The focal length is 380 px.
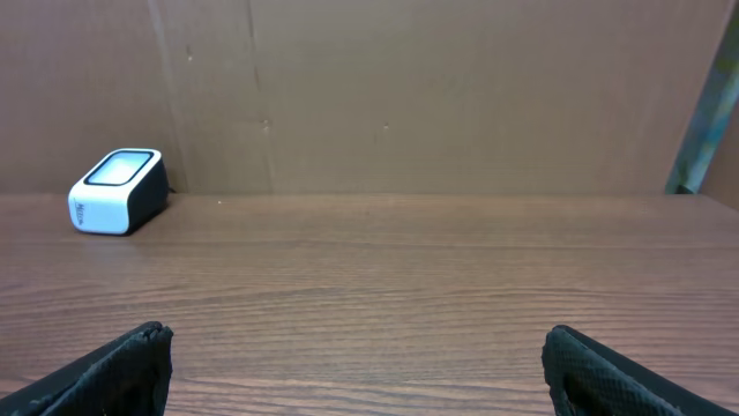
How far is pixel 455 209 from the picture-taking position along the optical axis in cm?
58.3

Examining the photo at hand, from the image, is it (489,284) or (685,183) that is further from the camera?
(685,183)

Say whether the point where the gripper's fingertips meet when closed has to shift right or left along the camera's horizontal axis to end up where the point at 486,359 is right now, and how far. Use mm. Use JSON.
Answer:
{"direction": "right", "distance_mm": 103}

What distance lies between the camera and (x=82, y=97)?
23.20 inches

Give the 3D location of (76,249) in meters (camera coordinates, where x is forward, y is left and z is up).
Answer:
(0.489, 0.382, -0.056)

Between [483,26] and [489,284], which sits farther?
[483,26]

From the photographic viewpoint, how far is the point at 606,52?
21.15 inches

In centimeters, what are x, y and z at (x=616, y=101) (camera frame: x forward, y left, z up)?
(56.6, -38.1, 16.1)

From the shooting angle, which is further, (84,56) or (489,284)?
(84,56)

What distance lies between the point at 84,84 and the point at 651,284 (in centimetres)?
82.4

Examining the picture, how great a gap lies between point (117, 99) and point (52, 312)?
356 millimetres

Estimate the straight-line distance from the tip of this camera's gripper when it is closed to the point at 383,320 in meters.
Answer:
0.28

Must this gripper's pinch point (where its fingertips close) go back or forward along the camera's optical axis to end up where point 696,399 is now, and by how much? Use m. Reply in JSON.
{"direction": "back", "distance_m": 0.034}

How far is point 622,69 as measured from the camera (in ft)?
1.79

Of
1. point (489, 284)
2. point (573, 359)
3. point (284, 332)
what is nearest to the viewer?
point (573, 359)

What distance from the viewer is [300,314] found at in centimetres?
37.2

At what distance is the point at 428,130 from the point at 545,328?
0.35 meters

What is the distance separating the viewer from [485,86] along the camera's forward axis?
0.56 meters

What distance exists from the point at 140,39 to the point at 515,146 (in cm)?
59.5

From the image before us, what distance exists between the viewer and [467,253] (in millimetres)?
468

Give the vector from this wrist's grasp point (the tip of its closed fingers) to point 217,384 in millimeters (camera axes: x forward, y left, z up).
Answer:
(204, 119, -108)

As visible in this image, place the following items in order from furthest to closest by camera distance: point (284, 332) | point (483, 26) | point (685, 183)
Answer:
1. point (685, 183)
2. point (483, 26)
3. point (284, 332)

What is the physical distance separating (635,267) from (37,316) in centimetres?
65.4

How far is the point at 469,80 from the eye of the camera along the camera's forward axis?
0.56 m

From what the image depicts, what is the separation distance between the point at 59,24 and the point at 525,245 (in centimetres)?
73.2

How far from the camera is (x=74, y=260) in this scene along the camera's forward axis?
46.4 centimetres

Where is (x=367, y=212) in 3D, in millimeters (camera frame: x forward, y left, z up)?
(577, -2, -8)
